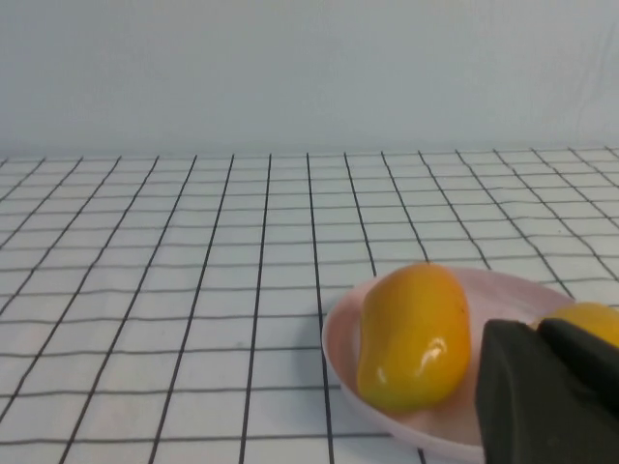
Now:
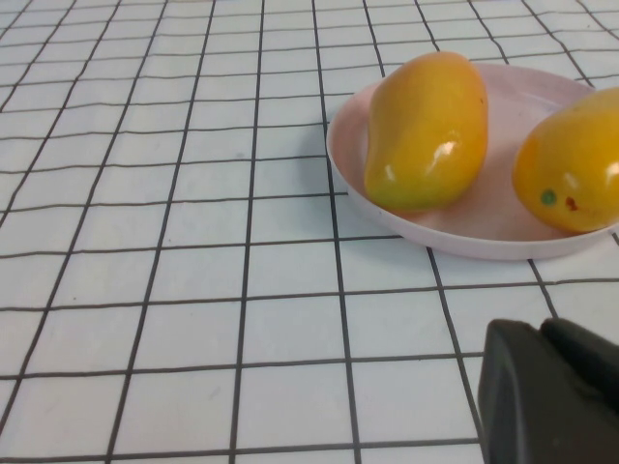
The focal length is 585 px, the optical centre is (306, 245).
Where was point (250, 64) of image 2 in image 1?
[252, 255]
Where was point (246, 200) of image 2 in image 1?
[244, 391]
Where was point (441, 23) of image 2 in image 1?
[425, 224]
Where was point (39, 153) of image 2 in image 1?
[50, 337]
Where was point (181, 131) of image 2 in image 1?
[186, 319]
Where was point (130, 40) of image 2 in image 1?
[144, 229]
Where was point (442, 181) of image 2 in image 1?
[430, 383]
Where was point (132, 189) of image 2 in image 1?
[135, 377]
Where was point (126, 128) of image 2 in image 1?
[134, 314]
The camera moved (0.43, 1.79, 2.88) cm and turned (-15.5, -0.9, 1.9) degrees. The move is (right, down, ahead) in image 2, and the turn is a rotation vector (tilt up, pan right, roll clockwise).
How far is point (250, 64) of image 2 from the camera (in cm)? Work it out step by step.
Same point in image 1: (252, 255)
Lens distortion: small
Corrected for the turn = (252, 255) rotated by (15.5, 0.9, -1.9) degrees = (257, 95)
Shift in y = 95 - 64 = 31 px
Pixels from centre = 95 - 245 = -150 px
Depth = (focal length * move down - pixels from centre * move ahead) / shift = (585 * 1.79 - (-150) * 2.88) / 31 = (1047.15 - (-432)) / 31 = 1479.15 / 31 = 47.7 cm
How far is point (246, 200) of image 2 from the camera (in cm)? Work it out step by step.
Same point in image 1: (244, 391)
Lens distortion: small
Corrected for the turn = (244, 391) rotated by (15.5, 0.9, -1.9) degrees = (257, 231)
Shift in y = 231 - 200 = 31 px
Pixels from centre = 231 - 245 = -14 px
Depth = (focal length * move down - pixels from centre * move ahead) / shift = (585 * 1.79 - (-14) * 2.88) / 31 = (1047.15 - (-40.32)) / 31 = 1087.47 / 31 = 35.1 cm
